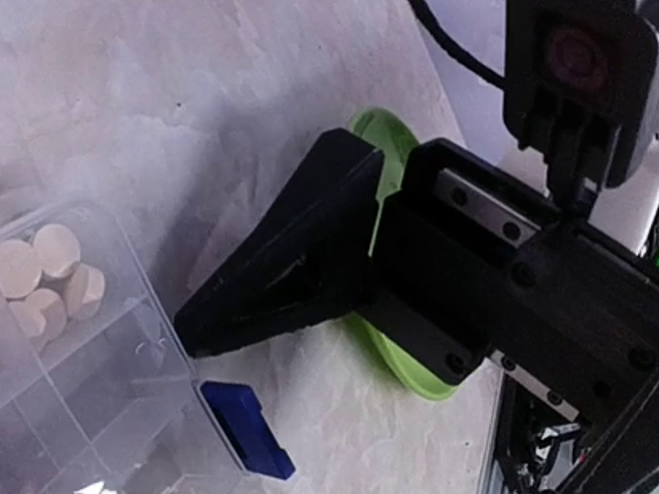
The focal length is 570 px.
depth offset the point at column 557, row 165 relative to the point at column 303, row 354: -7.9 centimeters.
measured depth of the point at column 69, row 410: 11.5 centimeters.
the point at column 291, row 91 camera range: 24.6 centimeters.
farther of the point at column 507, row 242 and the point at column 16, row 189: The point at column 507, row 242.
